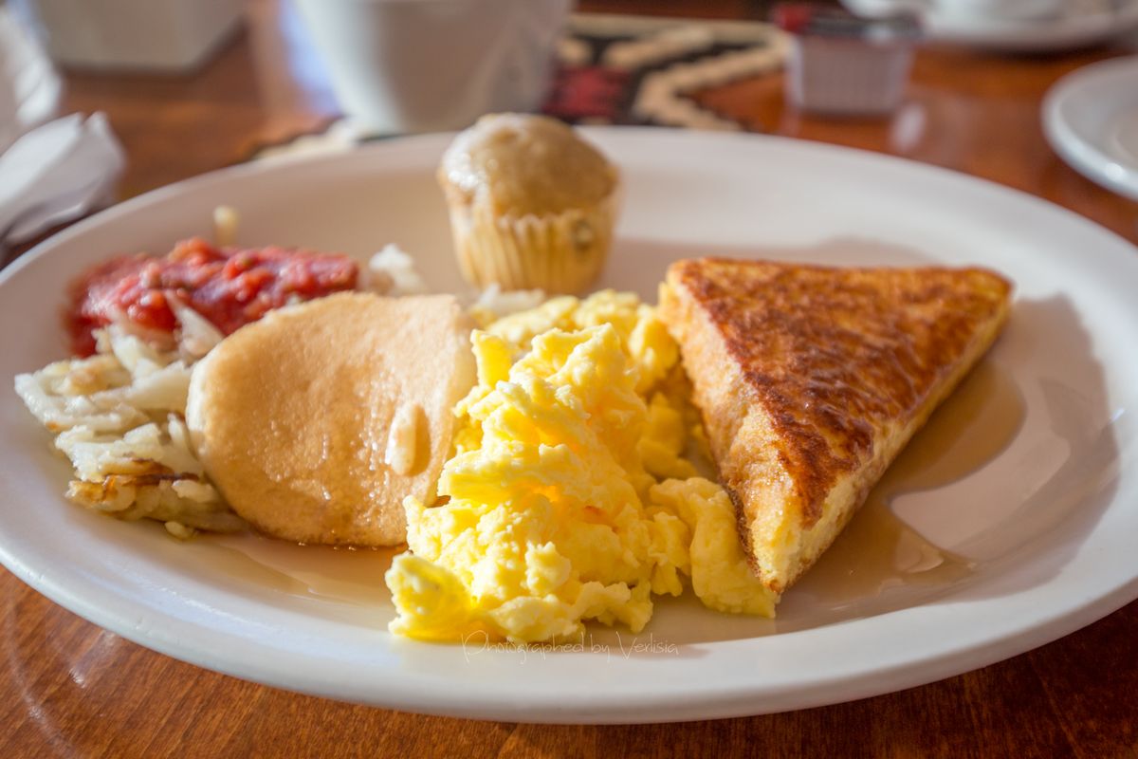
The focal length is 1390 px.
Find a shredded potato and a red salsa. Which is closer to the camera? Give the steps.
Shredded potato: pixel (130, 430), depth ≈ 32.9 cm
Red salsa: pixel (201, 286), depth ≈ 37.0 cm
Depths: 32.9 < 37.0
Closer to the camera: shredded potato
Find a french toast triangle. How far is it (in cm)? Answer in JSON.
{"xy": [819, 381], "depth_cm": 32.3}
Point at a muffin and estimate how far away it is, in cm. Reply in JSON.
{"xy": [529, 203], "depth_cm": 41.4}
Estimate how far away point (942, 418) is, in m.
0.352
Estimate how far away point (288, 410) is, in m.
0.324
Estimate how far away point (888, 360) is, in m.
0.337
